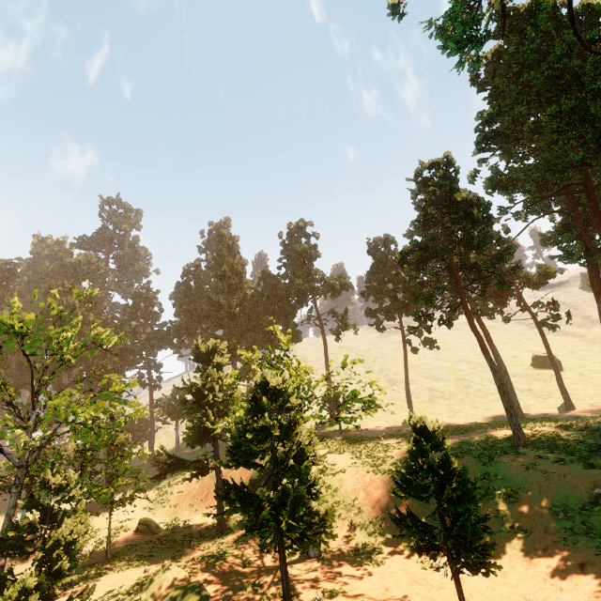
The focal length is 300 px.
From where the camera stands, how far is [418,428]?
10383 millimetres

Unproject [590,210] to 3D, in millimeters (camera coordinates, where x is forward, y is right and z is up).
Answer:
(22766, 21947, 6794)

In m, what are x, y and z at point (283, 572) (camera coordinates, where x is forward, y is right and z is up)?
(10.40, -0.60, -9.41)

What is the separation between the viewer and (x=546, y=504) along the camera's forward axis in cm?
1382

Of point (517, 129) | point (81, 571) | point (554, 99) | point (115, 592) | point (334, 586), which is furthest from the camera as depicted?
point (517, 129)

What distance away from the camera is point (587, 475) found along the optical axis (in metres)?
14.2

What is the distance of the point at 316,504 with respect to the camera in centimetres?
1920

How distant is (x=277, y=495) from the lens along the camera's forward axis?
32.1 feet

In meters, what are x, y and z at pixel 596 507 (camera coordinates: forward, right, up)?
(12.73, 12.55, -8.77)

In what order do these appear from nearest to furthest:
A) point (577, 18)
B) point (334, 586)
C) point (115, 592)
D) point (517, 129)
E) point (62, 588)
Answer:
1. point (334, 586)
2. point (115, 592)
3. point (62, 588)
4. point (577, 18)
5. point (517, 129)

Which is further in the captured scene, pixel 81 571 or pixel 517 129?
pixel 517 129

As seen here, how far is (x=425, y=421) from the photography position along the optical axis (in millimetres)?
10297

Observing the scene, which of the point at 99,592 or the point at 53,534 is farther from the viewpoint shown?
the point at 99,592

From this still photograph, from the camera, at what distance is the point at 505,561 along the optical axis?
1249 cm

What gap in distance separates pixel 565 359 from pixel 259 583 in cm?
6651

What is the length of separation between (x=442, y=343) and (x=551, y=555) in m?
68.5

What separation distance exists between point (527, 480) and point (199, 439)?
21254 millimetres

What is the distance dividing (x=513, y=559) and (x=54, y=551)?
1731 cm

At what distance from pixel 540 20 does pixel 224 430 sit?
3617cm

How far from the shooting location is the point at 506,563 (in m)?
12.3

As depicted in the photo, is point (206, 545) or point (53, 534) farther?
point (206, 545)

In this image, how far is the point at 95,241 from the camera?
68.4 meters

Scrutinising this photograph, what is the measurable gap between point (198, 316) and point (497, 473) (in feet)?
138
